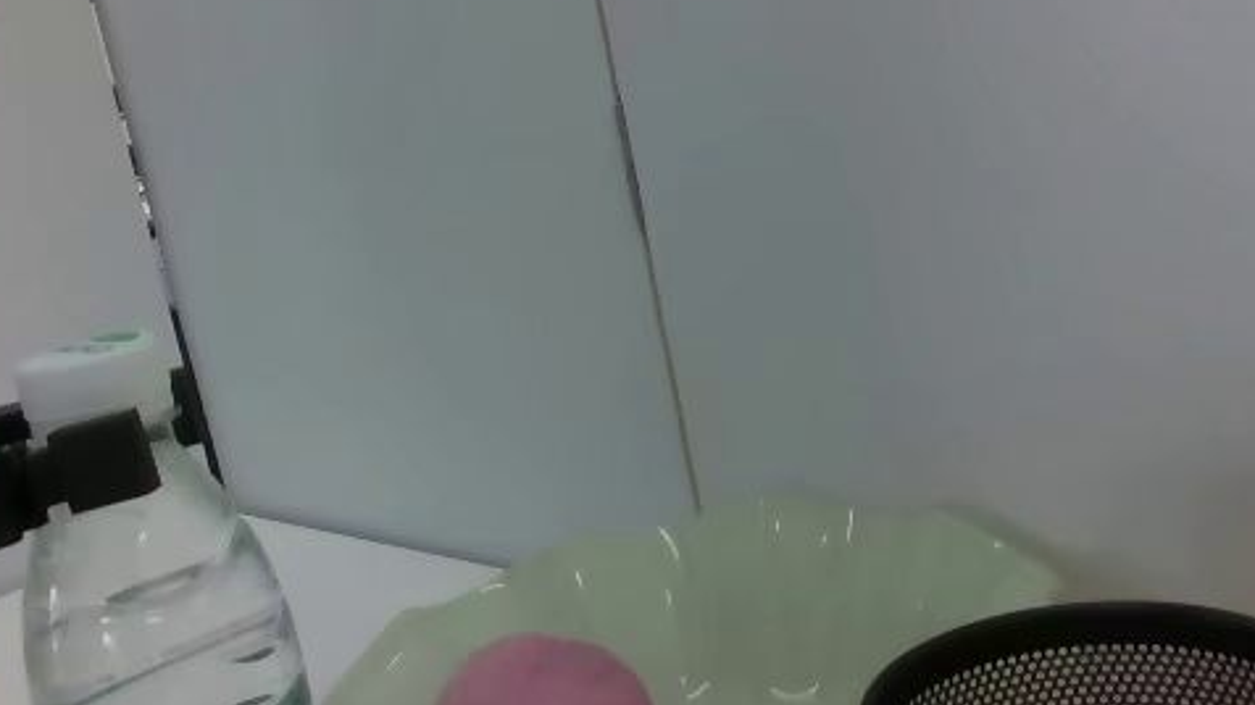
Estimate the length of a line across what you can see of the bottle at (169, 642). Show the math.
Actual size: about 5.8 cm
Endpoints: (31, 673), (290, 616)
Size in the image = sqrt((290 - 31)^2 + (673 - 616)^2) = 265 px
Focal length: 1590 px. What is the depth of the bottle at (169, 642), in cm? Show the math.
Depth = focal length * actual size / size in the image = 1590 * 5.8 / 265 = 34.8 cm
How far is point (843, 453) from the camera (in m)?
0.552
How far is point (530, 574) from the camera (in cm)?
55.5
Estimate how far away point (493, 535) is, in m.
0.734
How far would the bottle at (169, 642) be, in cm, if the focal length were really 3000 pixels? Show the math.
Depth = focal length * actual size / size in the image = 3000 * 5.8 / 265 = 65.7 cm
